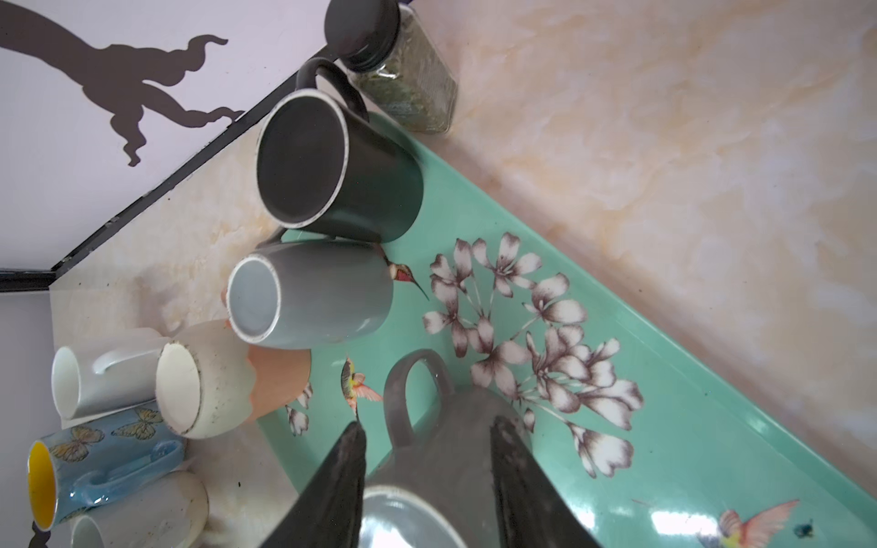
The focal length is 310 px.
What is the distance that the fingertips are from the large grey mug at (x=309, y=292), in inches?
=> 5.1 in.
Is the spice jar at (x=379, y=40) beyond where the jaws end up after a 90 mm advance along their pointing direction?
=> Yes.
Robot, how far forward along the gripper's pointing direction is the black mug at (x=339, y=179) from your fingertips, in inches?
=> 4.4 in.
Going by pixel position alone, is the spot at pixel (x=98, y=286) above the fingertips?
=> Yes.
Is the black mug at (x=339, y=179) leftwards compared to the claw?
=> Yes.
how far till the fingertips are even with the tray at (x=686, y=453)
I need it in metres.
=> 0.049 m.
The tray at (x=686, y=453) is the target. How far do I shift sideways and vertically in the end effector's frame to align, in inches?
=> 6.1 in to the right and 3.5 in down.
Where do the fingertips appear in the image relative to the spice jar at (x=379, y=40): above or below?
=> Below.
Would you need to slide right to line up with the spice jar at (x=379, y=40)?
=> No.
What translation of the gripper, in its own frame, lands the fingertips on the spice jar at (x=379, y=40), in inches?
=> 0.9 in to the left, 4.4 in up and 5.2 in forward.
